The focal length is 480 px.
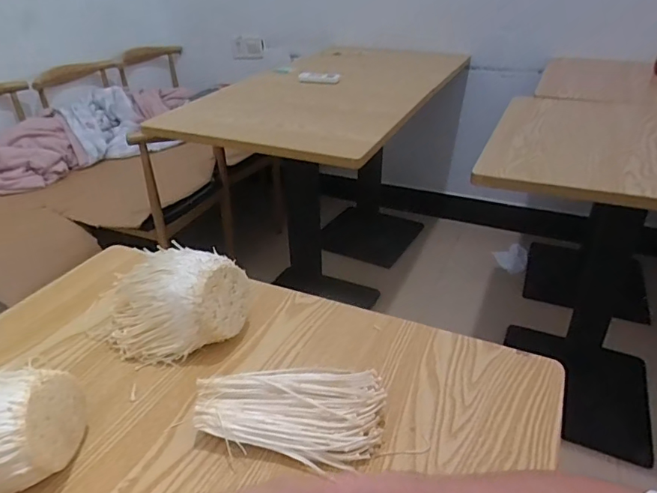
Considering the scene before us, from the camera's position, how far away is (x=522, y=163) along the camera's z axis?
98.0 centimetres

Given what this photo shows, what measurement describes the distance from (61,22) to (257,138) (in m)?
1.478

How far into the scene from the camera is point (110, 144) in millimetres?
1965

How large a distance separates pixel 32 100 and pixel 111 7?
1.915 ft

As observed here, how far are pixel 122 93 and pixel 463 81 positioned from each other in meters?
1.555

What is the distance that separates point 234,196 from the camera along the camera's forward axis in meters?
2.226

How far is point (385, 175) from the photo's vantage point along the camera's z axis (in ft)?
8.876

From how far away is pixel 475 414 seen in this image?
42.7 centimetres

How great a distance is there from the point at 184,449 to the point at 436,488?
8.78 inches

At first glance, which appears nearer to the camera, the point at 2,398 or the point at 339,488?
the point at 339,488

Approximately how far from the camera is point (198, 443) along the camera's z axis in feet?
1.339

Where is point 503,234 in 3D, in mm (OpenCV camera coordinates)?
(844, -60, 2327)

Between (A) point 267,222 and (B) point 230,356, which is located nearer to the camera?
(B) point 230,356

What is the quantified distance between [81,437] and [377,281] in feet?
5.663

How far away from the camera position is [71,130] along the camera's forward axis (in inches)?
75.43

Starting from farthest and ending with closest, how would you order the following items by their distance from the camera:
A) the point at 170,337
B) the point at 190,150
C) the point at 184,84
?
1. the point at 184,84
2. the point at 190,150
3. the point at 170,337

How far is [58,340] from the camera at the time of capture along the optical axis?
0.528 meters

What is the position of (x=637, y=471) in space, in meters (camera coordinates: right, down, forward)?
(0.775, 0.565, 1.213)

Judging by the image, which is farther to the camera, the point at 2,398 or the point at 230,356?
the point at 230,356

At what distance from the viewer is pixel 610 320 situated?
1.593m

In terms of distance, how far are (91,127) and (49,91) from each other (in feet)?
1.093

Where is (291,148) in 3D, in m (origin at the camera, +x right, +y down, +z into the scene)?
(-0.086, -0.224, 1.108)

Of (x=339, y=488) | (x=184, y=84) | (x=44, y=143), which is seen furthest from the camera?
(x=184, y=84)
